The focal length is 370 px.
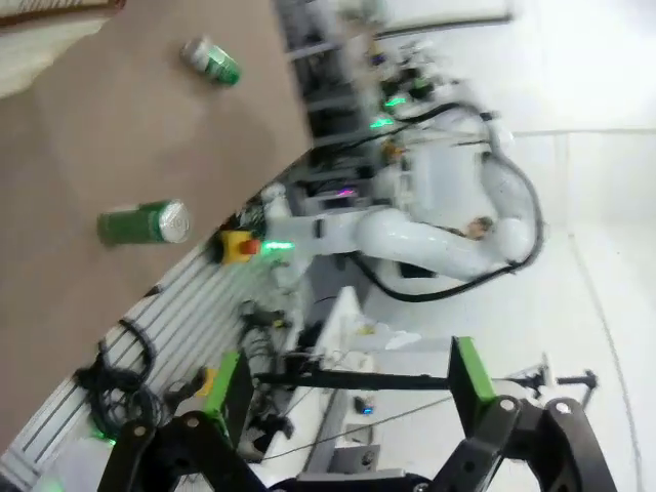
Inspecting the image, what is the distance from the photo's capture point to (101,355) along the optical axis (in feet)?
1.733

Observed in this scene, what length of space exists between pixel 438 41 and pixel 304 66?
1611mm

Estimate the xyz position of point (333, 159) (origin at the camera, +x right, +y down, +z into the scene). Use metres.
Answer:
(0.039, -0.745, 2.938)

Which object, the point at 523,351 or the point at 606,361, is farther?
the point at 523,351

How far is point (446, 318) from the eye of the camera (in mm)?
3543

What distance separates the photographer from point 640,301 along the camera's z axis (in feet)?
8.778

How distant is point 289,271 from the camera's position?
1.103m

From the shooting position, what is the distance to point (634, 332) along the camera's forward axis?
2425 millimetres

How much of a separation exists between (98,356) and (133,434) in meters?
0.557

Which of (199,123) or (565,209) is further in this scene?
(565,209)

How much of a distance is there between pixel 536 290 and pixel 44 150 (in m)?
3.976

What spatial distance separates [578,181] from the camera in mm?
3856

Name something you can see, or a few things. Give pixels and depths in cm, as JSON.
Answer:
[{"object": "red stop button", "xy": [238, 247], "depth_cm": 87.4}]

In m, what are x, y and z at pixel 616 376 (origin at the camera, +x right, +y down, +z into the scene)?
(2.259, 0.980, 2.177)

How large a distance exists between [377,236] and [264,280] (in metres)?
0.362

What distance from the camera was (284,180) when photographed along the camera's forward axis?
2.759 metres

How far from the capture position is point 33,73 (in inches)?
11.18

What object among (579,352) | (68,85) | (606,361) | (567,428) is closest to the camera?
(567,428)
